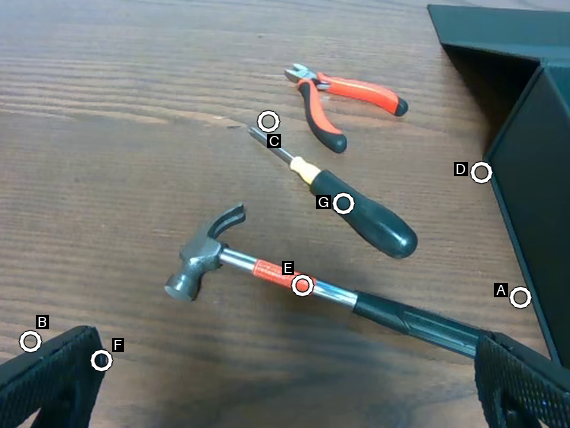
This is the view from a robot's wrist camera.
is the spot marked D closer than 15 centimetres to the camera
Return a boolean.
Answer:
False
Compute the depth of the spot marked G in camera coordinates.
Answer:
Approximately 24.3 centimetres
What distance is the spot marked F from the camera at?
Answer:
Approximately 9.8 centimetres
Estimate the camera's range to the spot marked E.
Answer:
Approximately 21.0 centimetres
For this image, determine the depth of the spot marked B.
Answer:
Approximately 19.9 centimetres
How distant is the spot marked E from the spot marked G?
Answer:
Approximately 6.2 centimetres
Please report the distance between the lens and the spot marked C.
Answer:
Approximately 30.4 centimetres
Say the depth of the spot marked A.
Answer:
Approximately 21.8 centimetres
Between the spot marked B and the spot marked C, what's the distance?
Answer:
Approximately 21.0 centimetres
